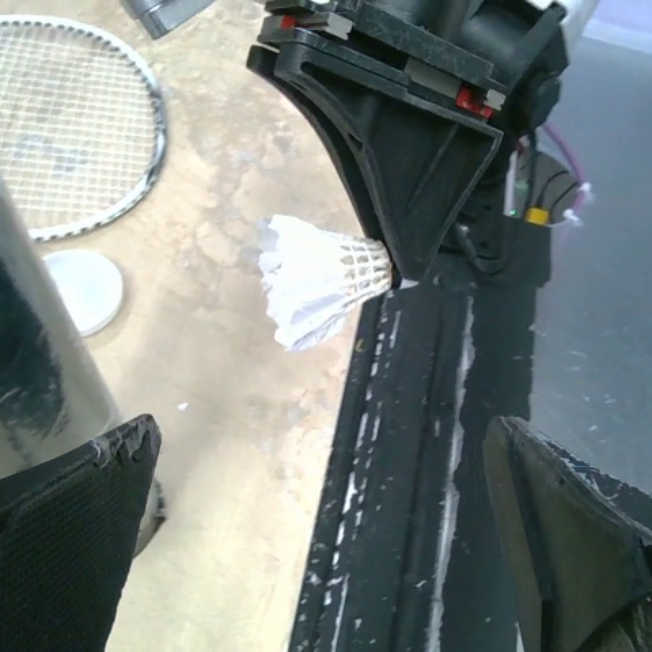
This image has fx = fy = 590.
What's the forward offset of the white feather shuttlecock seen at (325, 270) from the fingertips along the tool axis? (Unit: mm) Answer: 119
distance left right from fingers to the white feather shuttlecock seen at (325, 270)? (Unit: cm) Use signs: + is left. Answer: 1.0
